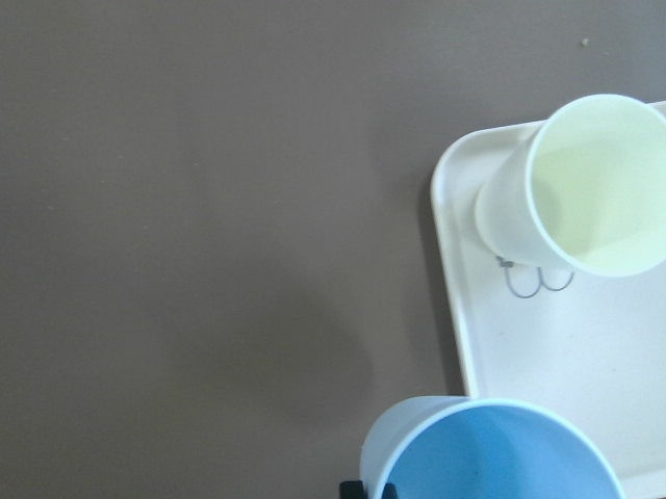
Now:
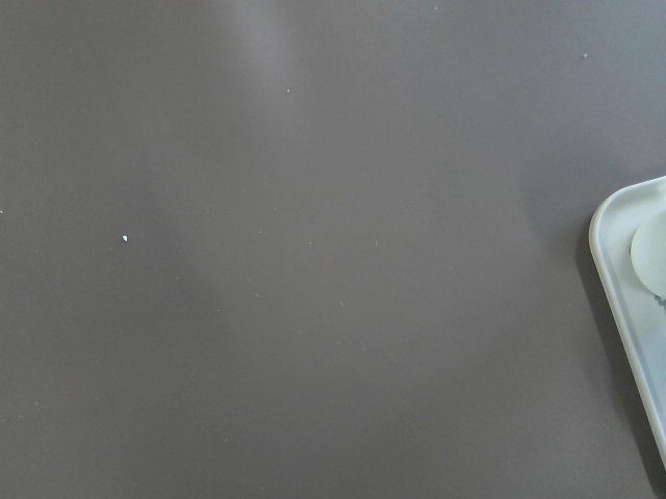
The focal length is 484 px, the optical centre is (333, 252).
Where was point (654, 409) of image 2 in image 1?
[474, 376]
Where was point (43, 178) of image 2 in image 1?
out of view
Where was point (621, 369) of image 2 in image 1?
[449, 331]
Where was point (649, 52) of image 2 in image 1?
out of view
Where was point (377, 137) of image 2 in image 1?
[212, 45]
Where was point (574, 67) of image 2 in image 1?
out of view
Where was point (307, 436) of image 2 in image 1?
[86, 363]
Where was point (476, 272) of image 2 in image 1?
[302, 208]
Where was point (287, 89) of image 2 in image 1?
out of view
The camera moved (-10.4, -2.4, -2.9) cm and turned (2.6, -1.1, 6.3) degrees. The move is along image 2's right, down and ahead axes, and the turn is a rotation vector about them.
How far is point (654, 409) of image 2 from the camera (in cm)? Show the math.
Same point in image 1: (474, 376)
Lens distortion: small
Corrected for the turn = (474, 376) rotated by (-2.6, 1.1, -6.3) degrees = (500, 383)
Parallax in x = 500 − 654 = -154 px
Pixels from centre = 500 − 333 = 167 px
Depth = (focal length × move right − pixels from centre × move ahead) ÷ parallax = (484 × (-10.4) − 167 × (-2.9)) ÷ (-154) = (-5033.6 − (-484.3)) ÷ (-154) = -4549.3 ÷ (-154) = 29.5 cm
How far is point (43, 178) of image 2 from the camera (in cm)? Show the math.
Same point in image 1: out of view, so can't triangulate
Estimated depth ≈ 29.8 cm
